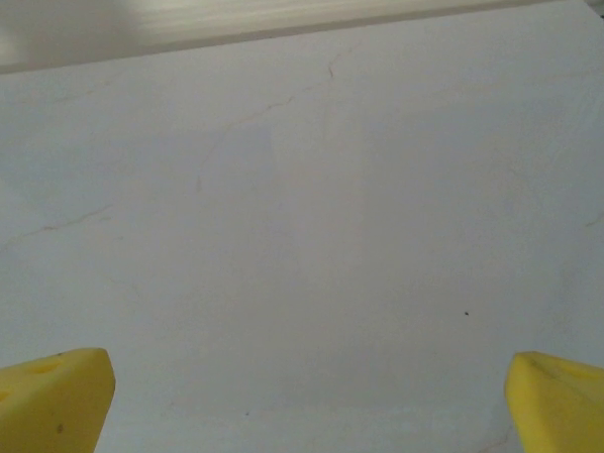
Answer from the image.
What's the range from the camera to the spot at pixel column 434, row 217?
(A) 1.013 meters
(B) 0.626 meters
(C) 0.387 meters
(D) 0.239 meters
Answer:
D
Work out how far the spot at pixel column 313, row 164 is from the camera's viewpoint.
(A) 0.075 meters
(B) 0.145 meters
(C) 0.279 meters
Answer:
C
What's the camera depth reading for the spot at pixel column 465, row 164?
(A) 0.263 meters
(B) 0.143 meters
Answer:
A
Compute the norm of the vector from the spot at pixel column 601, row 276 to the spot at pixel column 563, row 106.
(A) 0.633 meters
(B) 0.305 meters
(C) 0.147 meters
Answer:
C
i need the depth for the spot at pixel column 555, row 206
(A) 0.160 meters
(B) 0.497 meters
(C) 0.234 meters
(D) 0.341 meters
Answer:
C
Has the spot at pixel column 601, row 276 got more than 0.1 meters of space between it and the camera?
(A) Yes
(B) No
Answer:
A
